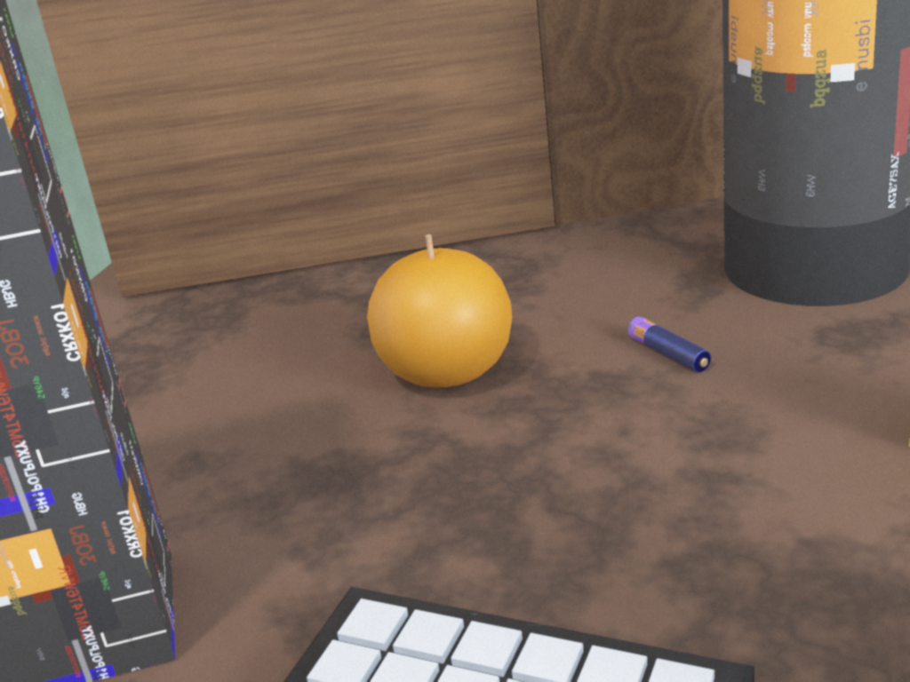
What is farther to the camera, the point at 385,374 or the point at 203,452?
the point at 385,374

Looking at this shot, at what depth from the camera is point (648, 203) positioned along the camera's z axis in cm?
64.9

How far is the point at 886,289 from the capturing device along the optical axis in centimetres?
52.6

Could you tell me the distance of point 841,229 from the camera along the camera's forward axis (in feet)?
1.659

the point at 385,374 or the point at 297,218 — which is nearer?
the point at 385,374

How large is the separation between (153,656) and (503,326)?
19.9 centimetres

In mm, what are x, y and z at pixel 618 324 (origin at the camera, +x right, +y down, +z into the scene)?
(78, -8, 533)

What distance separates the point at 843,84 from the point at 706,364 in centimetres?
13.1

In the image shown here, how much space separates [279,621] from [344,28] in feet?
1.050

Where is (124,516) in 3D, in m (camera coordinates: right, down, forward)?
(-0.099, 0.053, 0.338)

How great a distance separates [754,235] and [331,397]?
0.690 feet

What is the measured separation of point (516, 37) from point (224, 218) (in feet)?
0.602

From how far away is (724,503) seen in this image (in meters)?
0.405

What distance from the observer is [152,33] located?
1.842ft

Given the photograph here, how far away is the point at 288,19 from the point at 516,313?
0.615 ft

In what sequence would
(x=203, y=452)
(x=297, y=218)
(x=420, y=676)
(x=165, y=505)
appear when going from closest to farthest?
1. (x=420, y=676)
2. (x=165, y=505)
3. (x=203, y=452)
4. (x=297, y=218)

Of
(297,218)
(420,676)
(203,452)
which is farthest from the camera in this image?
(297,218)

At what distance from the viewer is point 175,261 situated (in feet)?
2.026

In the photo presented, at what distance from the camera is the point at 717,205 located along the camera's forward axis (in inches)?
25.37

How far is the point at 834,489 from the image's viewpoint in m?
0.404

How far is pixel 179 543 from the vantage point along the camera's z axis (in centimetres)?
42.2

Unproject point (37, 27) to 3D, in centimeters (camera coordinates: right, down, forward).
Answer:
(-35.2, -26.4, 95.1)

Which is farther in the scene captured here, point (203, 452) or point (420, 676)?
point (203, 452)
